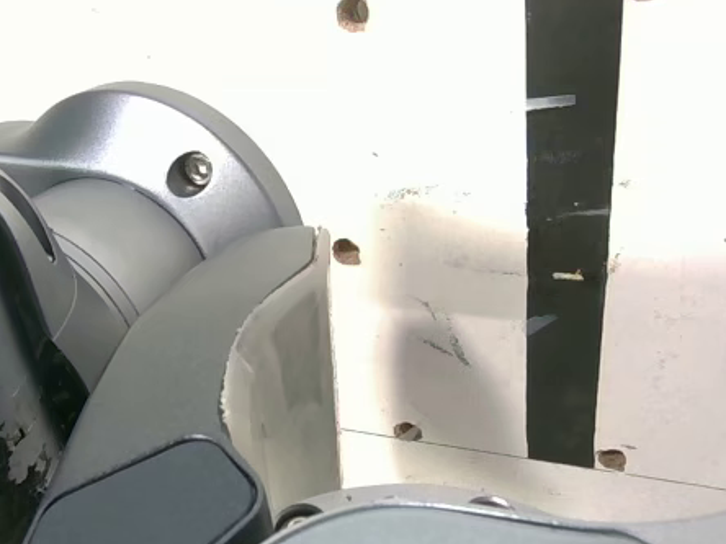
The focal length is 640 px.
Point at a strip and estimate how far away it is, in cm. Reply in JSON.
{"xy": [573, 196], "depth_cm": 16.3}
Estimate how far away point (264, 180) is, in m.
0.187
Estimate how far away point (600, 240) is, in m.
0.166
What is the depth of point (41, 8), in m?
0.190
